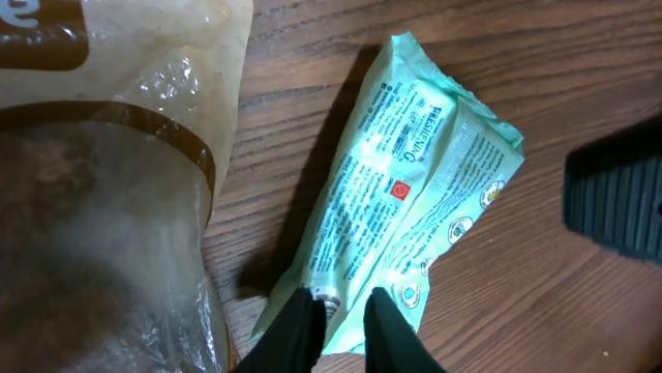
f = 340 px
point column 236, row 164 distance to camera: 12.2 cm
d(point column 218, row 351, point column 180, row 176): 5.9 cm
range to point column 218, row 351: 11.0 cm
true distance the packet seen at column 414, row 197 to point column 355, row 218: 2.1 cm
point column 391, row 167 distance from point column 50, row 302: 10.0 cm
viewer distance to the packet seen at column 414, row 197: 11.3 cm
